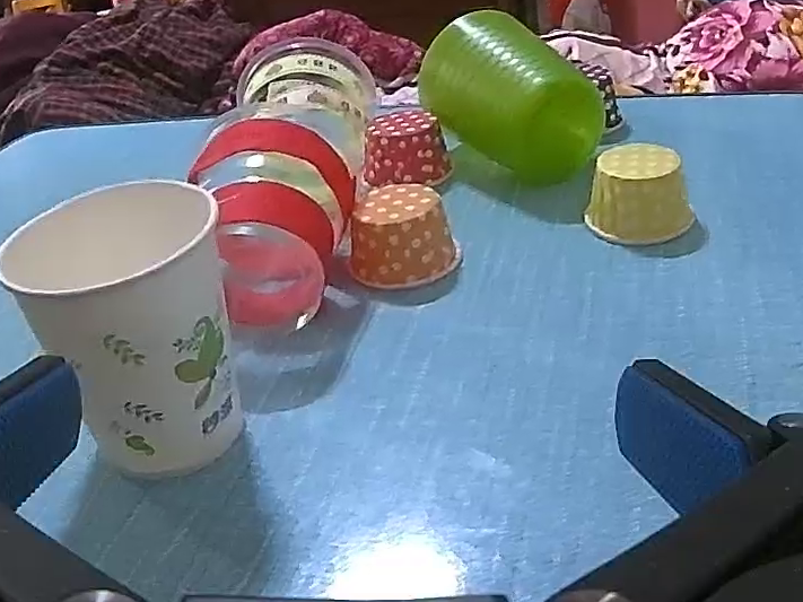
Input: open gripper how much for the paper cup at pixel (119, 286), in inches? Round it.
Output: 2 inches
Input: How far does the camera sit from the paper cup at pixel (119, 286)?
A) 14 inches
B) 9 inches
Output: B
